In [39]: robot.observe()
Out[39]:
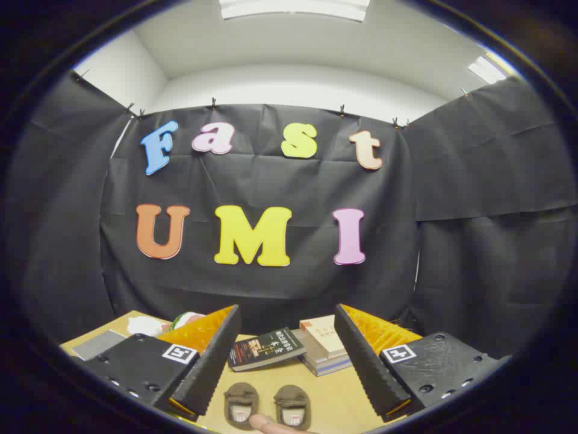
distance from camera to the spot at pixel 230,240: 86.4 cm
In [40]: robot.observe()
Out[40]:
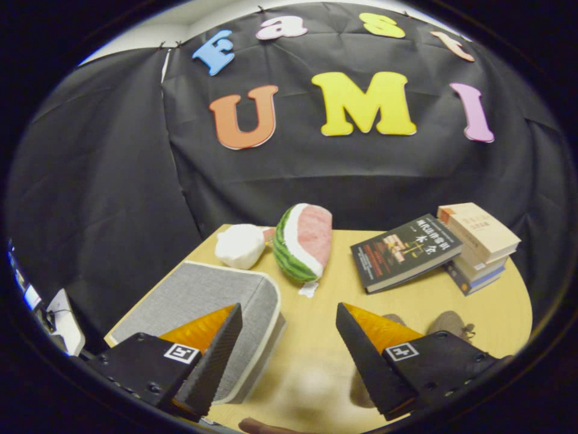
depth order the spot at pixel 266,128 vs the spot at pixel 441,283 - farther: the spot at pixel 266,128
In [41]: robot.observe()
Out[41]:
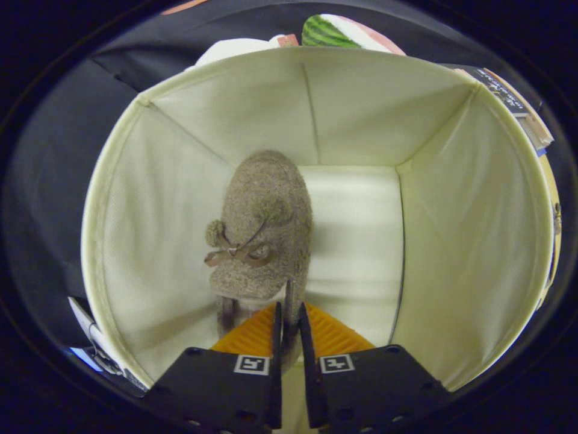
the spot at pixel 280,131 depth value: 13.8 cm
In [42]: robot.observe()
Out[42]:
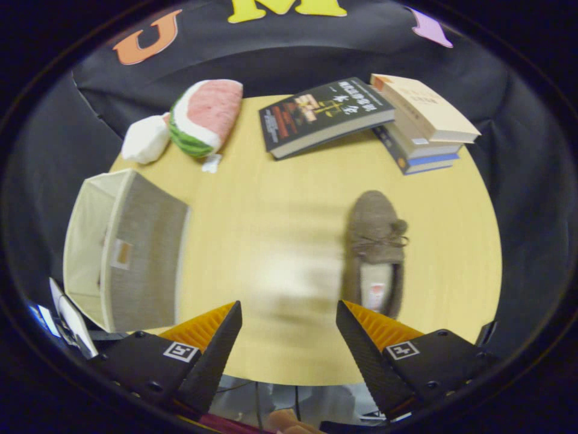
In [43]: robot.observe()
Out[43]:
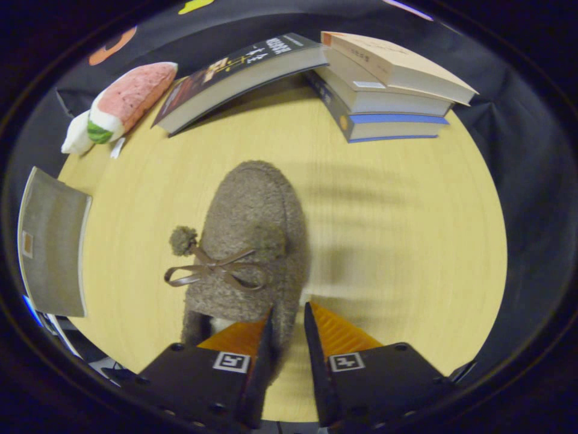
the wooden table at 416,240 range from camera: 17.4 cm
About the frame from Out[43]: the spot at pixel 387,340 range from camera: 13.8 cm
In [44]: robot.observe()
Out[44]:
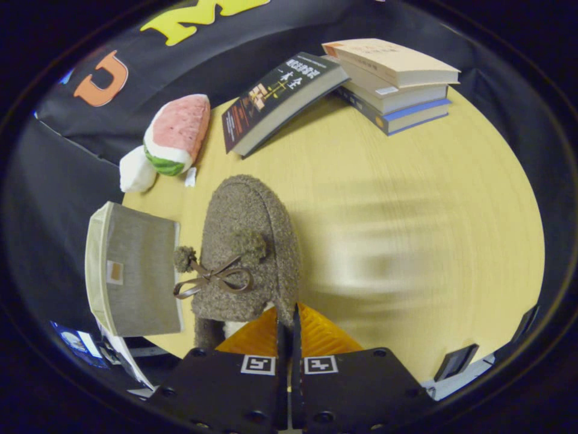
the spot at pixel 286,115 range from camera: 28.7 cm
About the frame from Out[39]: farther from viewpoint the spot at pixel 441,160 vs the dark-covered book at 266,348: the spot at pixel 441,160
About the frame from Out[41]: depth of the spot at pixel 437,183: 11.4 cm
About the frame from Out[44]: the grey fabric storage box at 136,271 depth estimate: 24.6 cm
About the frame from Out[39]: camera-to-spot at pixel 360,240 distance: 91.0 cm
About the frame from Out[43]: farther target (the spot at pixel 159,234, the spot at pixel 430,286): the spot at pixel 159,234
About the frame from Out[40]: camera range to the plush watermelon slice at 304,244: 44.5 cm
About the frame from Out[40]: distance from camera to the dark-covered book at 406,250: 40.3 cm
